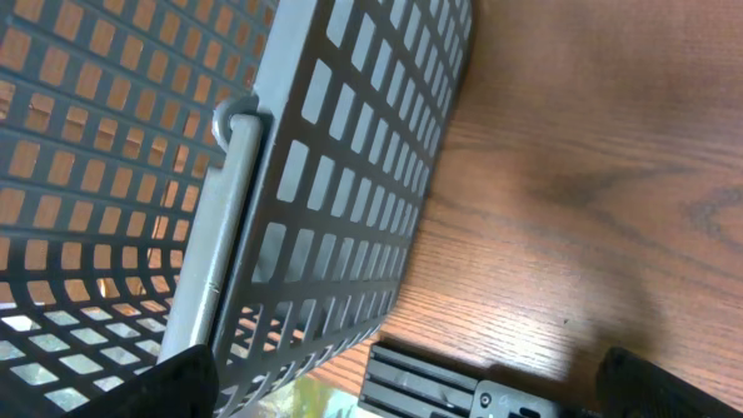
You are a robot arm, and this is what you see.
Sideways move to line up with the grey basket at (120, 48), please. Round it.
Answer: 19 centimeters left.
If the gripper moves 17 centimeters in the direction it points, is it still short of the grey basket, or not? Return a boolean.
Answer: True
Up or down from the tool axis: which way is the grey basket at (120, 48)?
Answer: Up.
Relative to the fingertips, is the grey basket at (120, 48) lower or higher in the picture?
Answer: Higher.
